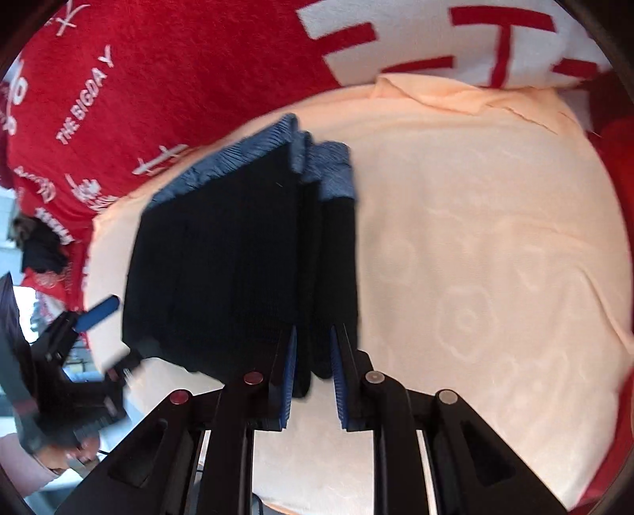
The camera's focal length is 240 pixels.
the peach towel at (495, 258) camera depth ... 14 centimetres
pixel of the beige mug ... beige mug not found
